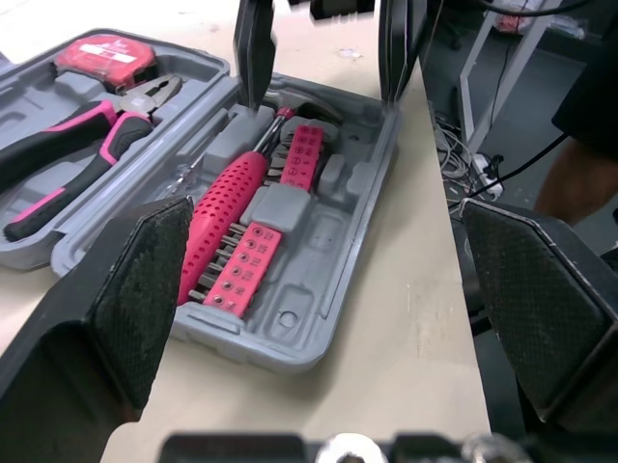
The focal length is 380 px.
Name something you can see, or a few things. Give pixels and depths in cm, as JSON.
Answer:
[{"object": "pink screwdriver", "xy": [223, 206], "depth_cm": 18.4}]

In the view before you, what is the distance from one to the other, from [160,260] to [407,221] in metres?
0.197

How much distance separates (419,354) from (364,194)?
84mm

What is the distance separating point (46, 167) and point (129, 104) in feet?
0.198

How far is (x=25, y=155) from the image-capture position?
194mm

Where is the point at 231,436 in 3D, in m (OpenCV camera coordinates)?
(-0.011, 0.028, 0.051)

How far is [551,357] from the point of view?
0.215 feet

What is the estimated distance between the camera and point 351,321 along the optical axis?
0.628 ft

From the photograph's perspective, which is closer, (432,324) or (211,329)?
(211,329)

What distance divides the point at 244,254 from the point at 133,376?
0.340ft

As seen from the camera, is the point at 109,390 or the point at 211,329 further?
the point at 211,329

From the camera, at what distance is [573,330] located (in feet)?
0.199

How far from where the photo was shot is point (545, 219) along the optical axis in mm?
73

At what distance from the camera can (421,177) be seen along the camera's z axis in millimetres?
281

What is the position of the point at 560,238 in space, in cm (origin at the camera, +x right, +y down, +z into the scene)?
(4.6, 0.1, 6.8)

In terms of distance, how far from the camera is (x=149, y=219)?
74 millimetres

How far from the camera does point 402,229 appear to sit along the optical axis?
244 millimetres

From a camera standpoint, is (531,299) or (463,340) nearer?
(531,299)
